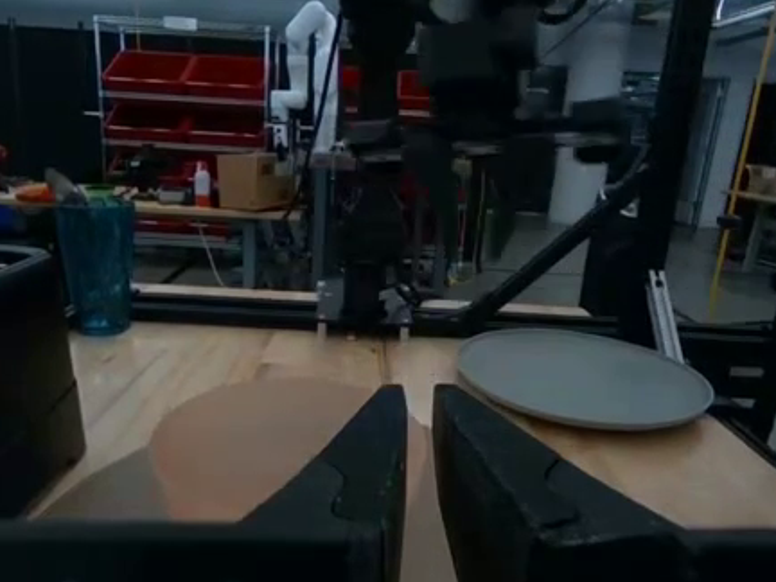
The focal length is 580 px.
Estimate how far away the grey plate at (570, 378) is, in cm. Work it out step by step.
Real size ~ 26.7 cm
Edge pixels: (459, 355), (709, 405)
Size in the image = sqrt((709 - 459)**2 + (405 - 355)**2) = 255 px
Depth = focal length * real size / size in the image = 580 * 26.7 / 255 = 60.7 cm
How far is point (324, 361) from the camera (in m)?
0.677
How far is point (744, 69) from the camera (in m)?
5.139
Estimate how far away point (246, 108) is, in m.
4.435
